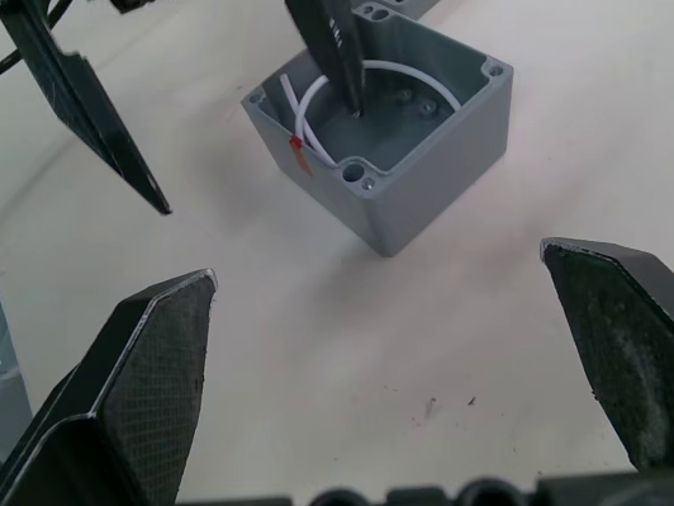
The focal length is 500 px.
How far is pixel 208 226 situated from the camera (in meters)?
0.218

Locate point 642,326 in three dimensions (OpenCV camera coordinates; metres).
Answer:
(0.044, 0.011, 0.070)

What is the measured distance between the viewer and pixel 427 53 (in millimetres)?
194

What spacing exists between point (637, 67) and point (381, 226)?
0.473 feet

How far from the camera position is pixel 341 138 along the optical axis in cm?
21.9

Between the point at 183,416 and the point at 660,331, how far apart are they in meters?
0.074

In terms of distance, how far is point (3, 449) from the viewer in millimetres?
339

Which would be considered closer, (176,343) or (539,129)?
(176,343)

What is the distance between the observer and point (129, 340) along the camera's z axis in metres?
0.071

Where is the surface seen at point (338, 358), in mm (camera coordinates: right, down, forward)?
(1, 37, 176)

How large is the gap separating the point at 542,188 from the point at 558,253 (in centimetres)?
10.2

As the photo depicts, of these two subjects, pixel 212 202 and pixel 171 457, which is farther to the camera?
pixel 212 202

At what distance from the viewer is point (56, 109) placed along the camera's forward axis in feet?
0.464

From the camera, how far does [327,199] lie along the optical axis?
19.2 centimetres

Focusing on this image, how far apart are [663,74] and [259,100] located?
17.2cm

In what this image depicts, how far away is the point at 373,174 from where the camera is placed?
157mm

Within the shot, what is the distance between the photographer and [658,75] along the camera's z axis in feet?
0.677

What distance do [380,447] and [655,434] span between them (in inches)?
3.98

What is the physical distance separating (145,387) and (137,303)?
14 mm

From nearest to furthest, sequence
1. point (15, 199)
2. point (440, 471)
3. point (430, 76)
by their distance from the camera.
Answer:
1. point (440, 471)
2. point (430, 76)
3. point (15, 199)

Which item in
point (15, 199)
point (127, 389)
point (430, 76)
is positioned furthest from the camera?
point (15, 199)

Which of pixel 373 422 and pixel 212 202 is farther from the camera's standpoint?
pixel 212 202

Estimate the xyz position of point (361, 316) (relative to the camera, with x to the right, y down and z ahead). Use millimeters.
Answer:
(9, 23, 182)
